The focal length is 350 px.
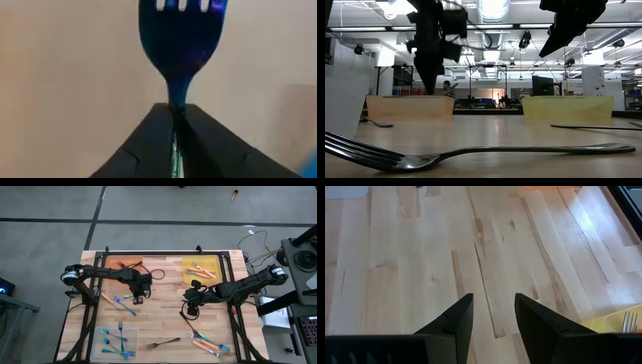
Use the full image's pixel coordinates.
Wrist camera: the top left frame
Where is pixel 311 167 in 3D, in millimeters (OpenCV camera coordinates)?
(85, 43, 203)

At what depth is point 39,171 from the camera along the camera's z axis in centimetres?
18.1

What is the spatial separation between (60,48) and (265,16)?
3.94 inches

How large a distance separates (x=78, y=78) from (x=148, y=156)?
10.5cm

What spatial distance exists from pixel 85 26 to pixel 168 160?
0.348 feet

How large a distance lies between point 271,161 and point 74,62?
4.56 inches

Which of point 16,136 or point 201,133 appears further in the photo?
point 16,136

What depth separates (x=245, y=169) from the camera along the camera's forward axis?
6.7cm

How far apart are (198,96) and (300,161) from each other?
72mm

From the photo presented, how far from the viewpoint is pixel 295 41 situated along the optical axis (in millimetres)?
178

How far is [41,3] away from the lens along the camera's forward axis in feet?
0.507

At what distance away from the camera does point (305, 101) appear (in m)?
0.190

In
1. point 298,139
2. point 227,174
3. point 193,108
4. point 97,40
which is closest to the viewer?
point 227,174

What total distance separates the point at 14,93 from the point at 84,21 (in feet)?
0.159

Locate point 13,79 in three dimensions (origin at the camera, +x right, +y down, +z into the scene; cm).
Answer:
(-6.9, -0.4, 16.4)

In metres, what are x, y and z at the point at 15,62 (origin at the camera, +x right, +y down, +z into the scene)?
(-0.067, -0.012, 0.162)

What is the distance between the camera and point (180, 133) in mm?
93

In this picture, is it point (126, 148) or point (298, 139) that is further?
point (298, 139)

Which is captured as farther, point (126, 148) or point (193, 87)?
point (193, 87)

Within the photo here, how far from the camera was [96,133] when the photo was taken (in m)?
0.179

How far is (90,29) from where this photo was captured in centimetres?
16.2

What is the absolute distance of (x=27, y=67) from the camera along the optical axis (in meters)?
0.163

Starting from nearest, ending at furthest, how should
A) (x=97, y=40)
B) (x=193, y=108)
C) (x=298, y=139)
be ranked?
(x=193, y=108) < (x=97, y=40) < (x=298, y=139)
